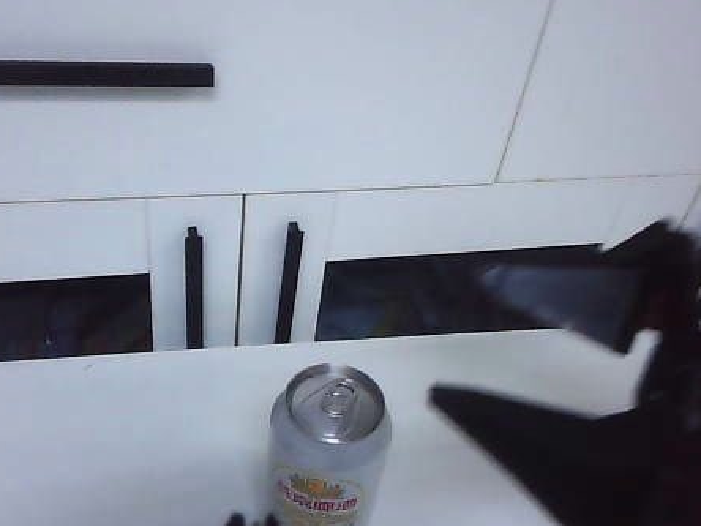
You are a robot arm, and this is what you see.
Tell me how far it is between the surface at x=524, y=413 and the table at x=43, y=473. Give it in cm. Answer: 33 cm
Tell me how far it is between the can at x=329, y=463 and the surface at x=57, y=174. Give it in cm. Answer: 27 cm
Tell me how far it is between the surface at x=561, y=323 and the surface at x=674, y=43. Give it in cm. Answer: 31 cm
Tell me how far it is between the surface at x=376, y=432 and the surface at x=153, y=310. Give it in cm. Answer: 27 cm
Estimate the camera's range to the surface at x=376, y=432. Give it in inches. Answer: 15 in
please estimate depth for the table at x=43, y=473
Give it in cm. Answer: 45 cm
